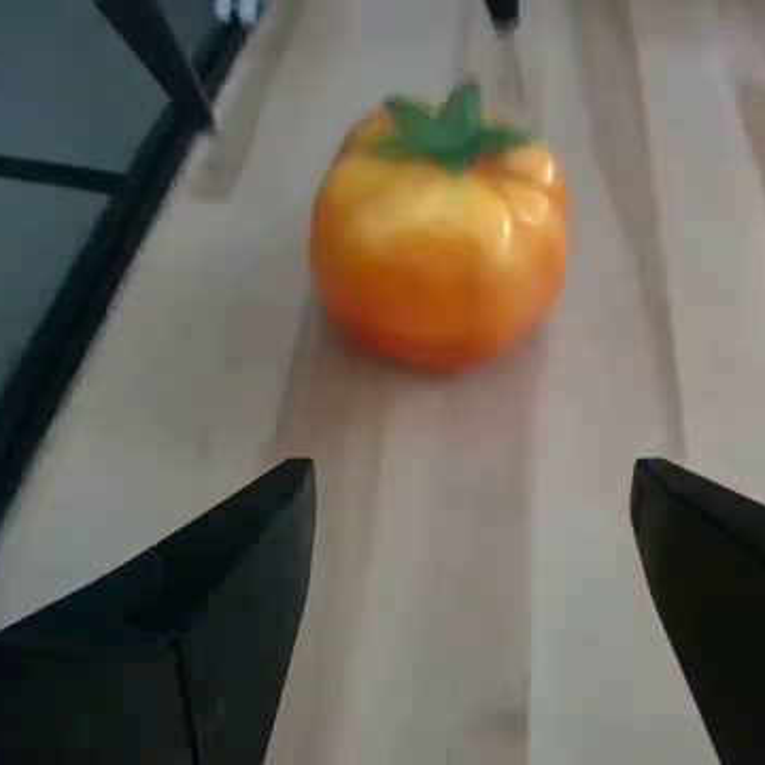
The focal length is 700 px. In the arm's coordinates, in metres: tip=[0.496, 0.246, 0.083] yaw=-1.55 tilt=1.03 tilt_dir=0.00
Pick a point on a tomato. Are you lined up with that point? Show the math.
Tomato: at (440, 224)
Going straight down, the gripper lands at: (463, 652)
Offset right in the image ≈ -0.007 m
Offset up in the image ≈ 0.087 m
Image right, in the arm's axes = (cos(yaw), sin(yaw)) = (cos(-1.55), sin(-1.55)) = (0.021, -1.000)
Image up, in the arm's axes = (-sin(yaw), cos(yaw)) = (1.000, 0.021)
Move = offset right × image right + offset up × image up = -0.007 × (0.021, -1.000) + 0.087 × (1.000, 0.021) = (0.087, 0.009) m
Target = tip + move = (0.496, 0.246) + (0.087, 0.009) = (0.583, 0.255) m
Distance to move = √(0.087² + 0.009²) = 0.087 m
Lined up (within 0.02 m)? 0.087 ≥ 0.02, so no
